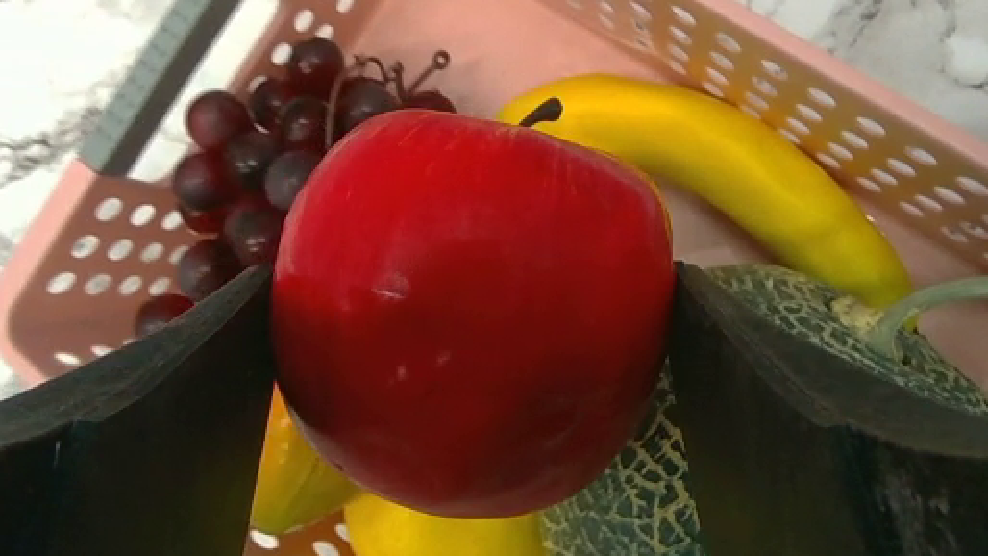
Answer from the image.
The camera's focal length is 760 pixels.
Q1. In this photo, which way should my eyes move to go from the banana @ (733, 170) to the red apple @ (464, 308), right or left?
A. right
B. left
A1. B

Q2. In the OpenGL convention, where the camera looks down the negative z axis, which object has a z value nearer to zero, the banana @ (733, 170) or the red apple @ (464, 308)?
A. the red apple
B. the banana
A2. A

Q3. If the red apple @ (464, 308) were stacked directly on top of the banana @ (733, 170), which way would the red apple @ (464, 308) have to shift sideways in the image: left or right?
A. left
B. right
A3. B

